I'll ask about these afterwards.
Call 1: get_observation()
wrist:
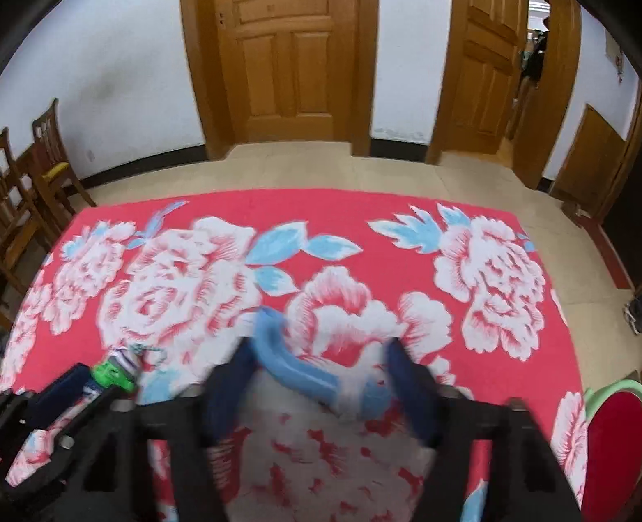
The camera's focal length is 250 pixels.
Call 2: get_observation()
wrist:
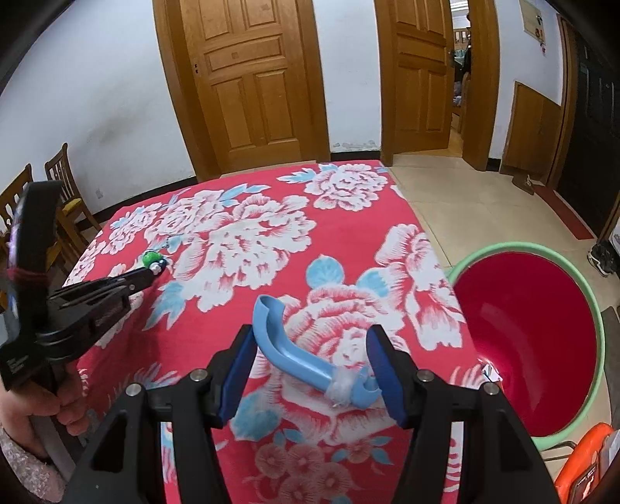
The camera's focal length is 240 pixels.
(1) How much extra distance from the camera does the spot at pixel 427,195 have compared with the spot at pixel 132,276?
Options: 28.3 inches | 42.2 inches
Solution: 42.2 inches
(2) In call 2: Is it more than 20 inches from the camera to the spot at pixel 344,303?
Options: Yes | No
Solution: No
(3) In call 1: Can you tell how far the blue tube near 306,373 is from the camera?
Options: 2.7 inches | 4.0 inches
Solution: 4.0 inches
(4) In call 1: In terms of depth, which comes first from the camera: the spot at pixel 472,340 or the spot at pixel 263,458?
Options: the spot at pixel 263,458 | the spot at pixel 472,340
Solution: the spot at pixel 263,458
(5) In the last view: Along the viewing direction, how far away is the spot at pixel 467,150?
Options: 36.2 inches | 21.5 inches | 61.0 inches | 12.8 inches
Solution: 61.0 inches
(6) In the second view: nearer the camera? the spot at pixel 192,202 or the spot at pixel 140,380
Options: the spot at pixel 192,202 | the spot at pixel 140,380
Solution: the spot at pixel 140,380
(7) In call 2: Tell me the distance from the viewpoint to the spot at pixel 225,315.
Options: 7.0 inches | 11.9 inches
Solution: 7.0 inches
